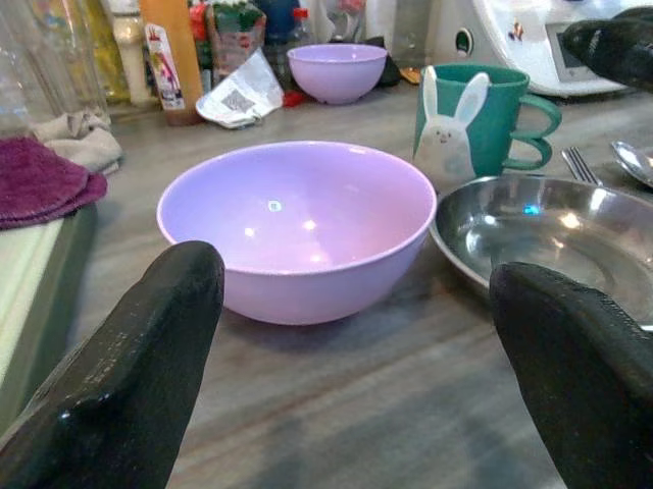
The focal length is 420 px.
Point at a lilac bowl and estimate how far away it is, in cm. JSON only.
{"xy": [295, 225], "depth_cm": 27.0}
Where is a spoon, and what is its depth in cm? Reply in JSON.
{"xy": [633, 161], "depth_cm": 35.5}
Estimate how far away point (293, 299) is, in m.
0.175
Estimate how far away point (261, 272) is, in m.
0.162
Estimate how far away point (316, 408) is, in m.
0.184
